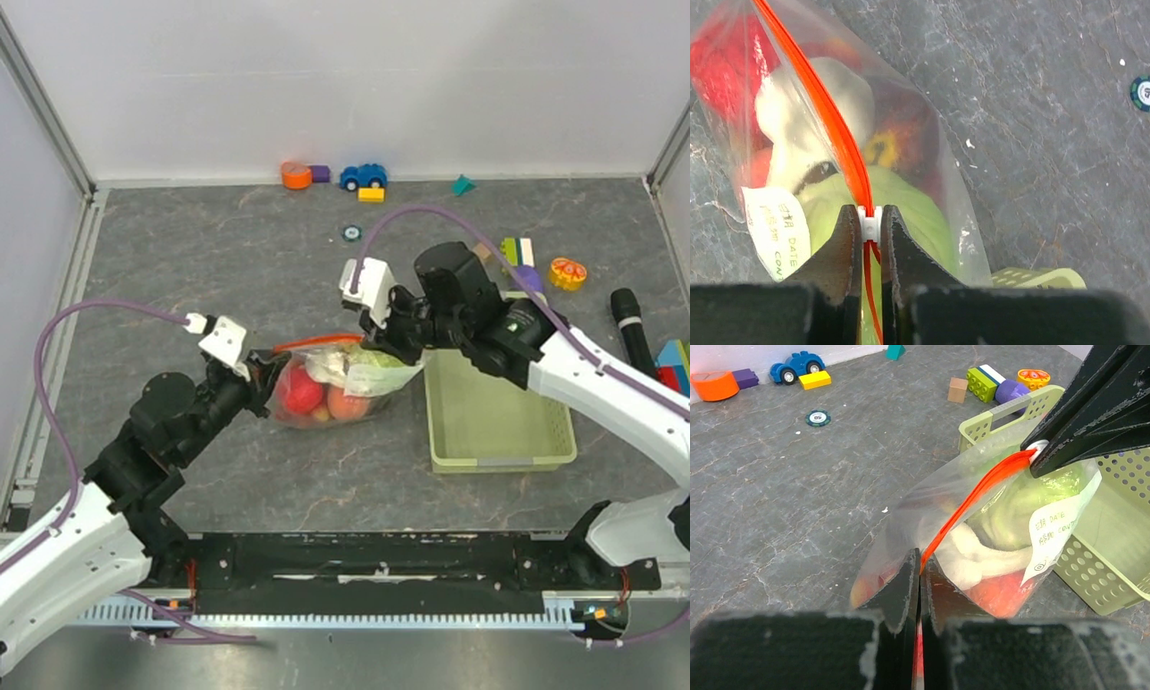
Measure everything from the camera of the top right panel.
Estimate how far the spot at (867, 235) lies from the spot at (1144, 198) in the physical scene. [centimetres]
about 40.9 centimetres
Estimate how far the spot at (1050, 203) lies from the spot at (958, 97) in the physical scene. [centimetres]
about 14.0 centimetres
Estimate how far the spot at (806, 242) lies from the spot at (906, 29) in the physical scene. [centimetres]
about 27.8 centimetres
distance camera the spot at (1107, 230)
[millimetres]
about 416 millimetres
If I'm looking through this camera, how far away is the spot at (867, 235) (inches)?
about 4.2 inches
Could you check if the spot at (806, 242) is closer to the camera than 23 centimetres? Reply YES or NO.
YES
